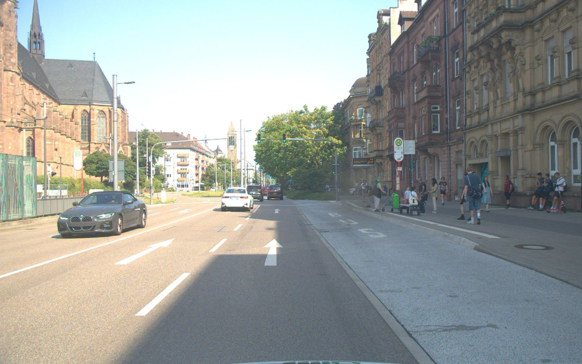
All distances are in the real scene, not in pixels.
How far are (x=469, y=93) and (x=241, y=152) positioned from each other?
3760cm

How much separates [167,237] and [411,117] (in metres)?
36.9

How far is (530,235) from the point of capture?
12.3 metres

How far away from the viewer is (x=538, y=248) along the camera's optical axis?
1043 cm

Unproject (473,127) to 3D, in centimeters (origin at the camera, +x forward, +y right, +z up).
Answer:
(3224, 1171, 322)

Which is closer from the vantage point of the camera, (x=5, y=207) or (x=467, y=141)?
(x=5, y=207)

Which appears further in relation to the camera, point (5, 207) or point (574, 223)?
point (5, 207)

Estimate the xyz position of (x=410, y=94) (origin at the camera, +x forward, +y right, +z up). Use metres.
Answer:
(47.94, 11.25, 7.91)

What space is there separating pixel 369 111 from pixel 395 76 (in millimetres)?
19357

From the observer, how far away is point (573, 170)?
22.5 metres

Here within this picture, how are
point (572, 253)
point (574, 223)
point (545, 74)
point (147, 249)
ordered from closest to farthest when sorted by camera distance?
point (572, 253) → point (147, 249) → point (574, 223) → point (545, 74)

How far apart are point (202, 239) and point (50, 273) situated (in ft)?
20.4

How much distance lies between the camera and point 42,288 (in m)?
7.38

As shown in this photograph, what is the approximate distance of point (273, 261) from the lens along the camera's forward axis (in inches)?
404

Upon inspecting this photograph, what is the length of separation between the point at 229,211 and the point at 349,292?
77.5 feet

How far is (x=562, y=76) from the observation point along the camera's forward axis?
22788mm

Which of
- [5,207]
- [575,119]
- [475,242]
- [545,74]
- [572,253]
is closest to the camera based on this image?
[572,253]

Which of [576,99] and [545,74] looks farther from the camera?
[545,74]

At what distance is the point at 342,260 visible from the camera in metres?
10.5

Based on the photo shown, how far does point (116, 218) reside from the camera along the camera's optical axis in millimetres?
15786

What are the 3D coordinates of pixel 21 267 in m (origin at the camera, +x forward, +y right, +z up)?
(9.39, -5.27, -1.61)

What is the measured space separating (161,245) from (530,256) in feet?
28.8

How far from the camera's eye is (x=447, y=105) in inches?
1475
